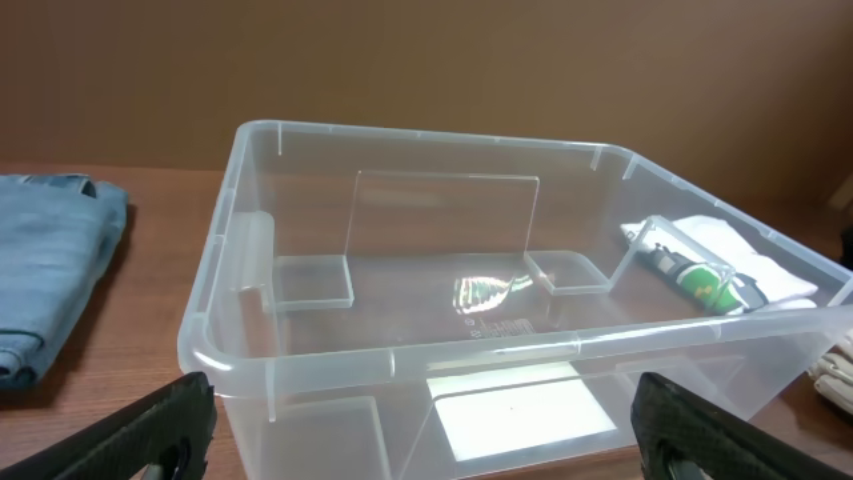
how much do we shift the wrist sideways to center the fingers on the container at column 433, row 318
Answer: 0.2 inches to the right.
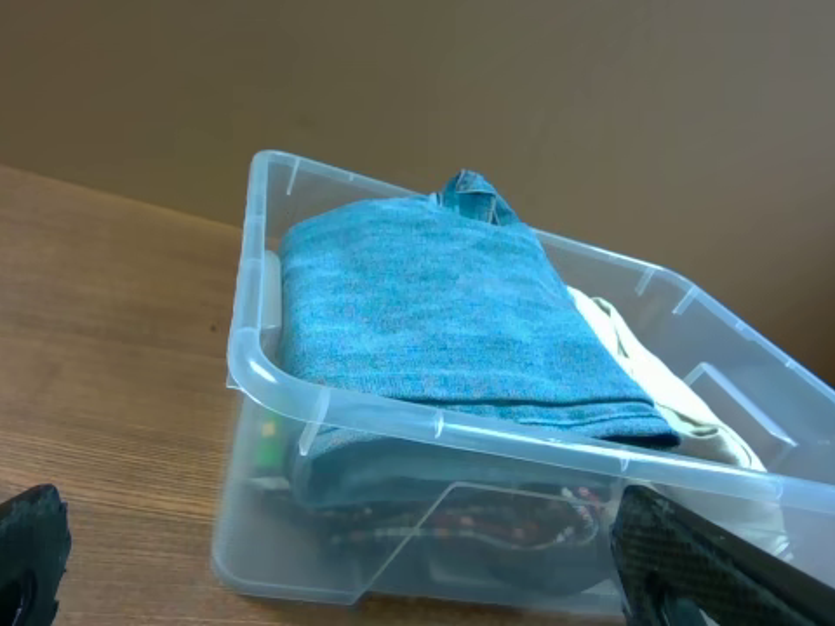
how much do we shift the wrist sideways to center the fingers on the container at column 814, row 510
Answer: 8.0 inches to the right.
